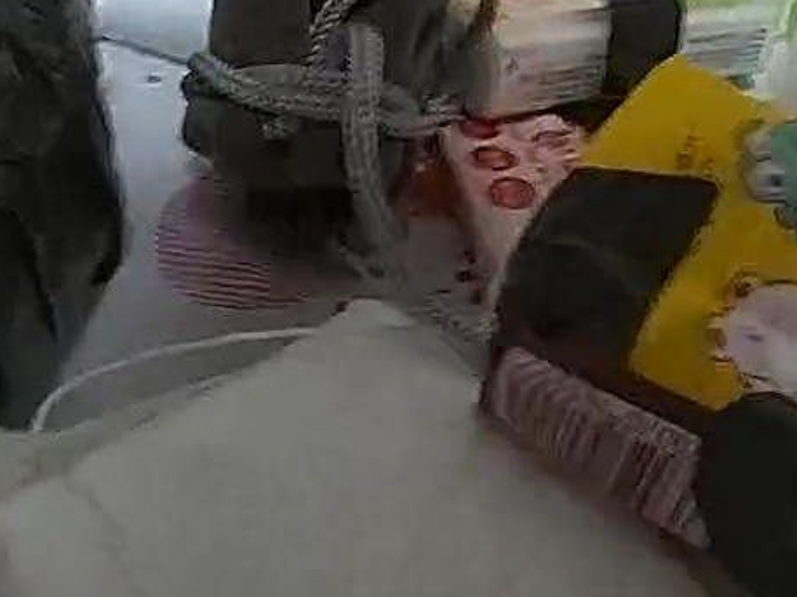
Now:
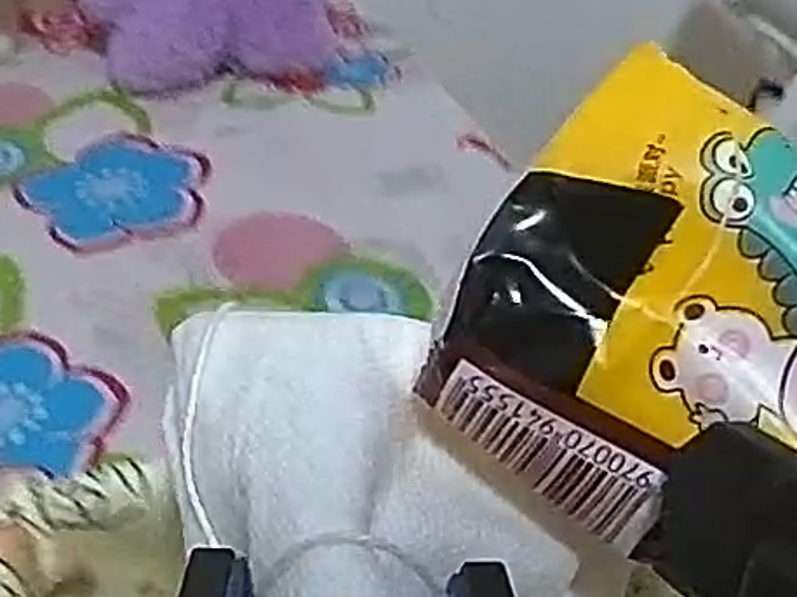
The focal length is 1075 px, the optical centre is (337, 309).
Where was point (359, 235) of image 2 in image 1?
out of view
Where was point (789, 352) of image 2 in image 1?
moved
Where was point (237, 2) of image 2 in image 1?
out of view
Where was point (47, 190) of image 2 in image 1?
out of view
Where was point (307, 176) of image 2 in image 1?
out of view
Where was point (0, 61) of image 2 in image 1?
out of view
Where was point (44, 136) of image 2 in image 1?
out of view
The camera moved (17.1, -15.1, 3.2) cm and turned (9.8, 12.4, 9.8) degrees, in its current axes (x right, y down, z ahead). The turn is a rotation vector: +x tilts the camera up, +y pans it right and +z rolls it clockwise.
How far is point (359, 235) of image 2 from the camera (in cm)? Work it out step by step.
Match in image 1: out of view, so can't triangulate
Depth by eye ≈ 43.1 cm
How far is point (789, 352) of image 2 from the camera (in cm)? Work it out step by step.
Match in image 1: it moved, so can't triangulate
Depth by eye ≈ 11.1 cm
